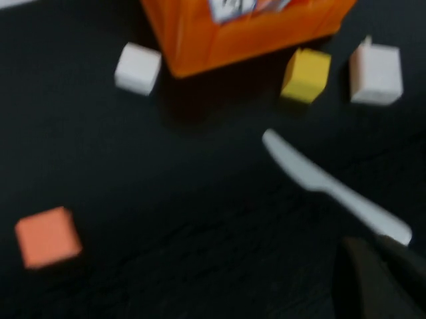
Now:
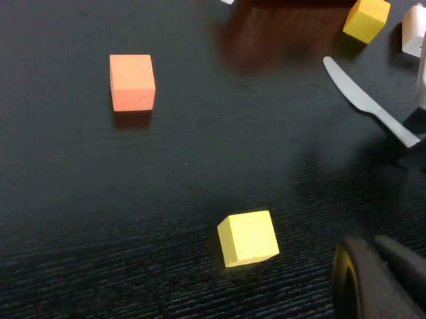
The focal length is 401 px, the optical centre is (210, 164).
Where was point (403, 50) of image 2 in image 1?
[353, 101]
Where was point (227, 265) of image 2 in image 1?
out of view
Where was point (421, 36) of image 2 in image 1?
[372, 87]
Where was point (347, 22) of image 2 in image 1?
[286, 86]
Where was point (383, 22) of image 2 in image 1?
[323, 84]
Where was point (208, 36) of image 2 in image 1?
[134, 141]
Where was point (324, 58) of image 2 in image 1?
[265, 134]
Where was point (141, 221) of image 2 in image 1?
out of view
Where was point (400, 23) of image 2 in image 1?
[347, 62]
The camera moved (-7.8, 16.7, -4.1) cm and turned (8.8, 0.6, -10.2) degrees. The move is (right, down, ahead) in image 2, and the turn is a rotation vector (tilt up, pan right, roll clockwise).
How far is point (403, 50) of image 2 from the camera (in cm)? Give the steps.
Same point in image 1: (353, 101)
Lens distortion: small
Without the rotation = (353, 101) rotated by (-8.8, -0.6, 10.2) degrees = (351, 188)
Disparity in y = 188 − 50 = 138 px
Pixels from centre = 188 − 164 = 24 px
Depth = (focal length × move down − pixels from centre × move ahead) ÷ disparity = (401 × 16.7 − 24 × (-4.1)) ÷ 138 = (6696.7 − (-98.4)) ÷ 138 = 6795.1 ÷ 138 = 49.2 cm
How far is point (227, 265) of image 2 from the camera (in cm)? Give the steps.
Same point in image 1: out of view, so can't triangulate
Depth ≈ 33.6 cm
